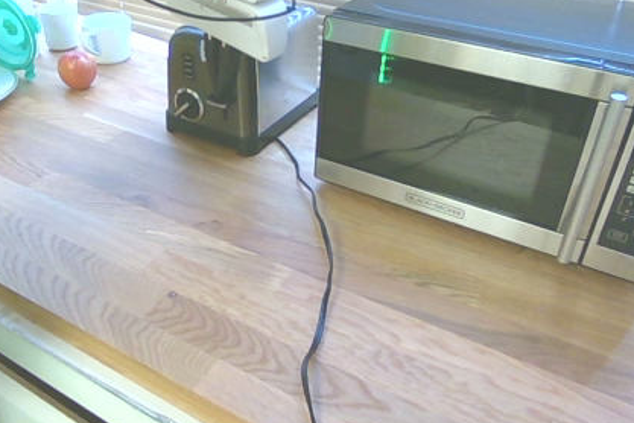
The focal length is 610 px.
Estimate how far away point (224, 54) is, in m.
0.818
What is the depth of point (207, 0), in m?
0.789
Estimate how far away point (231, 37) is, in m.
0.781
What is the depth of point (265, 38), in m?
0.733
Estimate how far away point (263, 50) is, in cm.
74.8
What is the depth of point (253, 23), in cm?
74.6
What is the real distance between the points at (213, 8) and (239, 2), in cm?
6.5
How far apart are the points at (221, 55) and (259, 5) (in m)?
0.126
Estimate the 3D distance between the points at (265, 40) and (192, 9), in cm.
13.8
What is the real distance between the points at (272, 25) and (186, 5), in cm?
15.5
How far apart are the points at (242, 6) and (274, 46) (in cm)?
6.1
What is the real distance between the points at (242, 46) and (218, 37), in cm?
5.5
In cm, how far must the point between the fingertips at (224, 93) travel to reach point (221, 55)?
7.0
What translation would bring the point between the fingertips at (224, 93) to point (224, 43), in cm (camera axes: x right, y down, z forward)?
0.4, -6.1, -6.7
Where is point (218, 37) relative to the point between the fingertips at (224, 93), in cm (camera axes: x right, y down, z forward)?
-0.5, -7.0, -6.2
